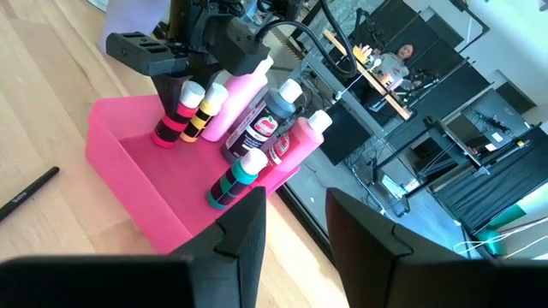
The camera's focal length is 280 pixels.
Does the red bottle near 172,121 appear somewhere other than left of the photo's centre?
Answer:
No.
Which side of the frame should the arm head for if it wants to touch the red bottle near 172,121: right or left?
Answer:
Left.
